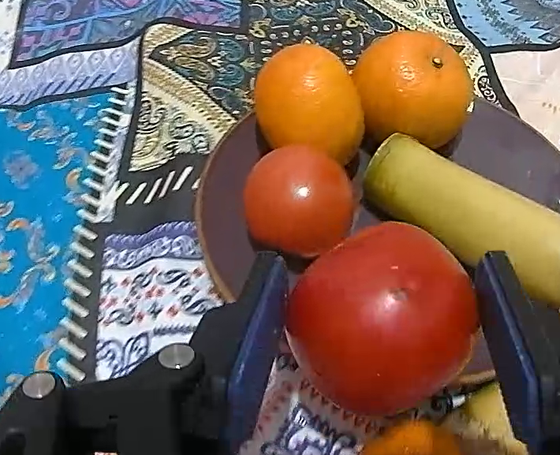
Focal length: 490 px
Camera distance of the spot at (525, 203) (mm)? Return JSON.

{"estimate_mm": 181}

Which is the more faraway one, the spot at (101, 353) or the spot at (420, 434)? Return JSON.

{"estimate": "spot at (101, 353)"}

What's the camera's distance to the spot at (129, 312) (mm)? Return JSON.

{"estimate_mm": 213}

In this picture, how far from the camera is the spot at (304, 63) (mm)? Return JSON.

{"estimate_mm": 213}

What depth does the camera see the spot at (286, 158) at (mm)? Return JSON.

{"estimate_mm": 194}

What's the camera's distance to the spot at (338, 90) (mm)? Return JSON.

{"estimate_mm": 213}

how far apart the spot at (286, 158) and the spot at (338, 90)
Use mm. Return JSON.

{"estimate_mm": 46}

